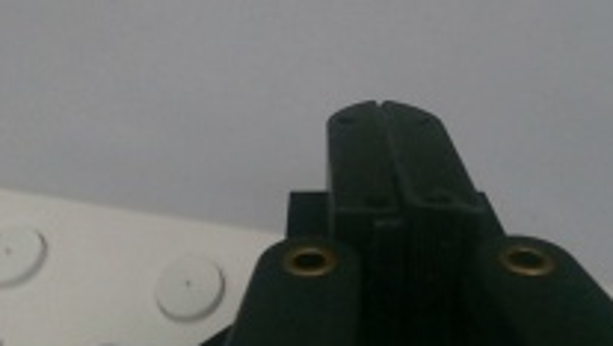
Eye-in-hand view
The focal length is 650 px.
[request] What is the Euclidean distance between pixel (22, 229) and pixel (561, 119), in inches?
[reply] 6.4 inches
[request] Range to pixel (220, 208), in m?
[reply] 0.190 meters
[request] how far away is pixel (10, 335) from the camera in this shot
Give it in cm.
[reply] 13.6 centimeters
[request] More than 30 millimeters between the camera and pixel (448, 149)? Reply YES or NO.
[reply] YES
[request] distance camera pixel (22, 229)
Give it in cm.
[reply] 14.8 centimeters
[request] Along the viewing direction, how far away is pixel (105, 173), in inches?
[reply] 7.8 inches
